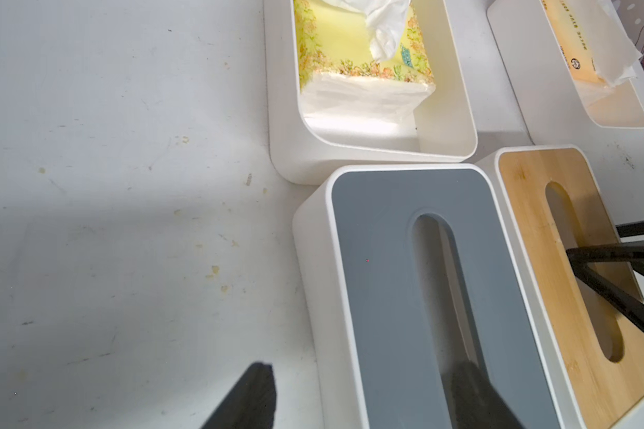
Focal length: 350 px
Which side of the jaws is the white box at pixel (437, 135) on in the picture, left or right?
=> Right.
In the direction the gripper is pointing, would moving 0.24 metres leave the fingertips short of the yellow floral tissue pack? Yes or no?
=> No.
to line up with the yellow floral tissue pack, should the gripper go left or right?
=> Left.
